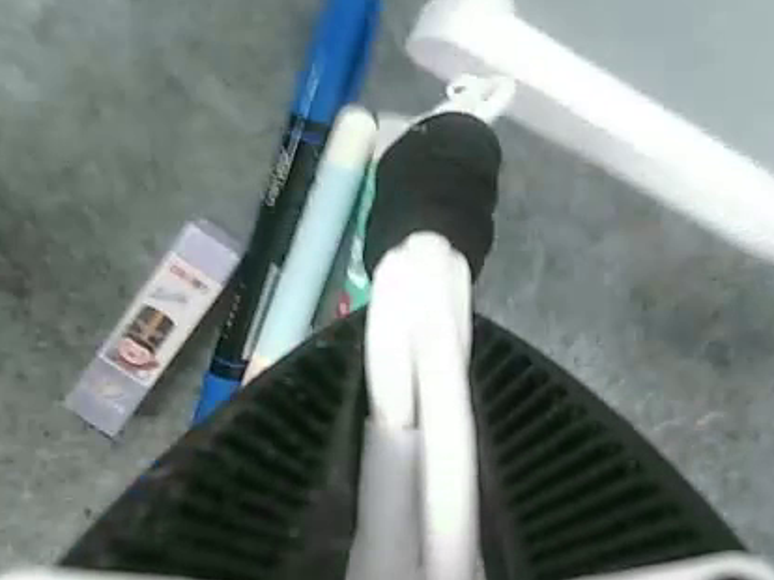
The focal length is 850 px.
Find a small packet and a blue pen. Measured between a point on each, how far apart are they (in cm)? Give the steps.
Small packet: pixel (187, 281), depth ≈ 21.4 cm
Blue pen: pixel (337, 62), depth ≈ 21.5 cm
Gap across the image ≈ 6.7 cm
Depth gap = 21.5 - 21.4 = 0.1 cm
Total distance = sqrt(gap across the image^2 + depth gap^2) = sqrt(6.7^2 + 0.1^2) = 6.7 cm
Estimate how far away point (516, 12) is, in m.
0.226
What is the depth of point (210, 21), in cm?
21.9
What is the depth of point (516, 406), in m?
0.111
